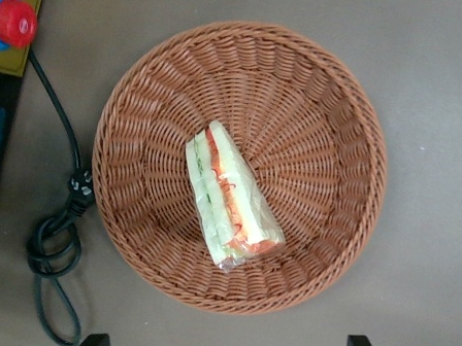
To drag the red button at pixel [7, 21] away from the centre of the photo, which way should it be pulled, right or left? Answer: left
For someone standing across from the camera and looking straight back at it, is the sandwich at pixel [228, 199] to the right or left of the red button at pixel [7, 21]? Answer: left
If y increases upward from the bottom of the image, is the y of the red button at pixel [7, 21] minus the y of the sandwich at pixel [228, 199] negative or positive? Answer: positive
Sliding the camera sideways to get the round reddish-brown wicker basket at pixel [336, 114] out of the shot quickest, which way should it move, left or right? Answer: left
